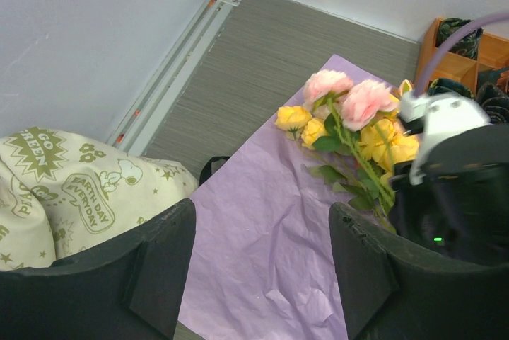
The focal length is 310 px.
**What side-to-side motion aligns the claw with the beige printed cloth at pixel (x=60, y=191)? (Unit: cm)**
22.2 centimeters left

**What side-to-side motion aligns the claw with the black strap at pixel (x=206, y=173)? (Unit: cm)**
8.3 centimeters left

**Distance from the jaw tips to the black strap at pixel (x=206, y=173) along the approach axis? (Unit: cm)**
Around 20.1 centimeters

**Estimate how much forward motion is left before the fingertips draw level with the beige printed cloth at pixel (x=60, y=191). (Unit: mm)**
Around 114 millimeters

